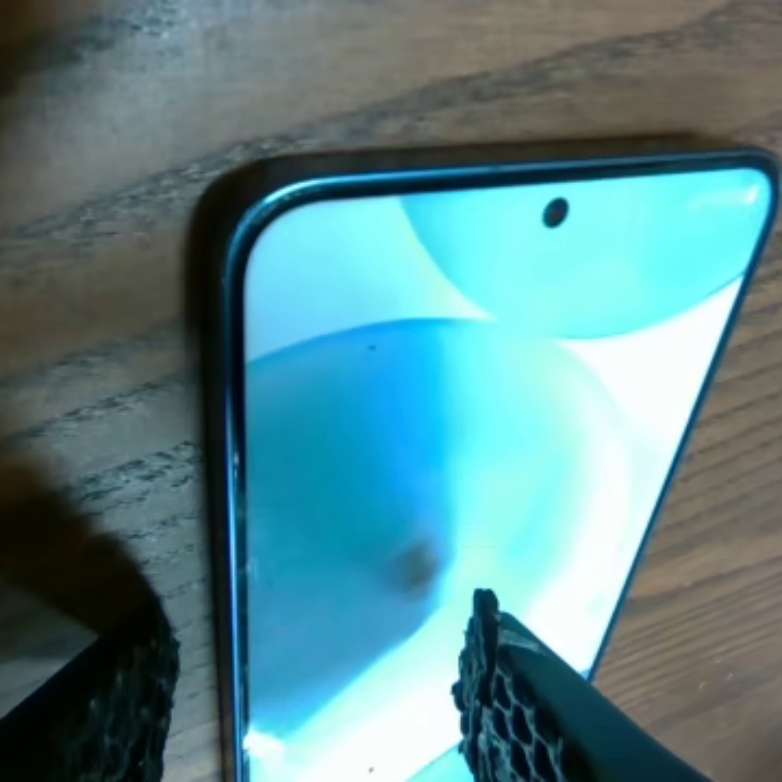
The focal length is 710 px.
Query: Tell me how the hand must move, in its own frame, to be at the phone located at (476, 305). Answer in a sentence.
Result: Using the gripper's own axes, the move from the fingertips to the phone located at (476, 305) is 2 cm right, 5 cm up and 1 cm forward.
